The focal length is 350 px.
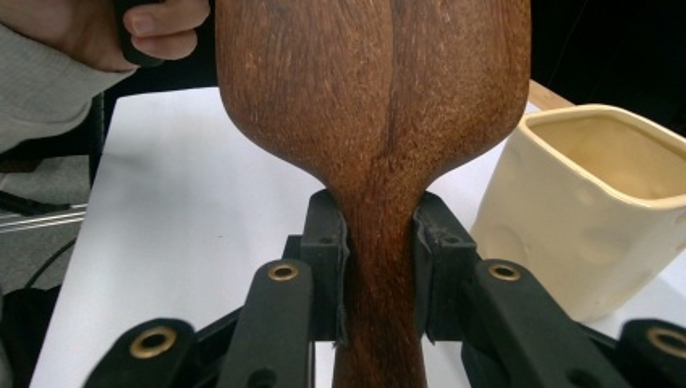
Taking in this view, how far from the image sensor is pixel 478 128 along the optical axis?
66mm

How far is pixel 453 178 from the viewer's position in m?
0.329

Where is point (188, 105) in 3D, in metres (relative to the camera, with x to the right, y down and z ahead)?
(-0.178, -0.102, 0.405)

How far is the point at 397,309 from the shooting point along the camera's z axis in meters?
0.079

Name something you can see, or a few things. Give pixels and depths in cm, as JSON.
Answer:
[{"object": "wooden hairbrush", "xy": [372, 105], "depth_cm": 6.5}]

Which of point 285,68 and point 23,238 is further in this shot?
point 23,238

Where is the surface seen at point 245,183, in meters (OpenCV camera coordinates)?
(-0.086, -0.009, 0.310)

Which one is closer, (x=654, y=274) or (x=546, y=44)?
(x=654, y=274)

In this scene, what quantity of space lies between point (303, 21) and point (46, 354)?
23.5 cm

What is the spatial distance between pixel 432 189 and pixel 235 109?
0.266 m

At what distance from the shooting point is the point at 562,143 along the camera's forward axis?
0.706 ft

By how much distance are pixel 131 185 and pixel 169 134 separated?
7.9 centimetres

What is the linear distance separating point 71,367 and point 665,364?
0.807ft

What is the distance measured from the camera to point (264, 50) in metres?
0.065

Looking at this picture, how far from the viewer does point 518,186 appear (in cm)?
19.0

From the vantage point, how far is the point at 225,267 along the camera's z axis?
241 millimetres

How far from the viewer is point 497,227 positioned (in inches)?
8.32

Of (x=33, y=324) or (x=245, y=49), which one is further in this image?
(x=33, y=324)
